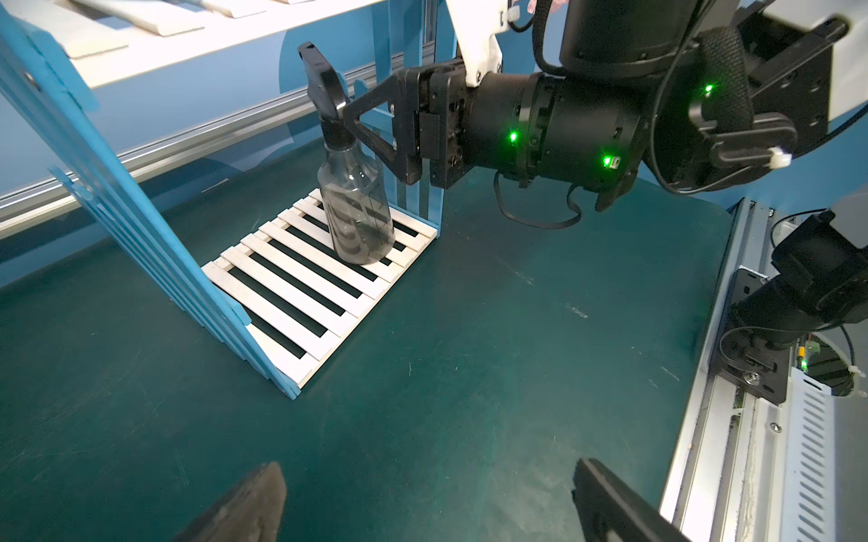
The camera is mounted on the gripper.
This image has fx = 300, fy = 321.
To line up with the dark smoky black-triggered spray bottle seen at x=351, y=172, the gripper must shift left.
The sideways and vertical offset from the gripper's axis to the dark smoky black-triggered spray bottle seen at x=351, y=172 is 79 mm to the left and 47 mm up.
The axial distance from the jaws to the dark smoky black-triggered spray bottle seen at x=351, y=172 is 258 mm.
